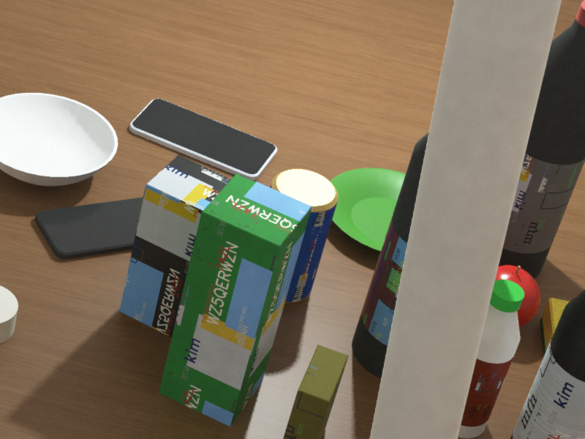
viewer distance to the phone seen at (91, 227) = 6 feet
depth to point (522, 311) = 5 feet
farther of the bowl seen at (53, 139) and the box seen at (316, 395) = the bowl
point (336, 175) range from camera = 6 feet
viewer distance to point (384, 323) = 5 feet
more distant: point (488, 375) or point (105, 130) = point (105, 130)
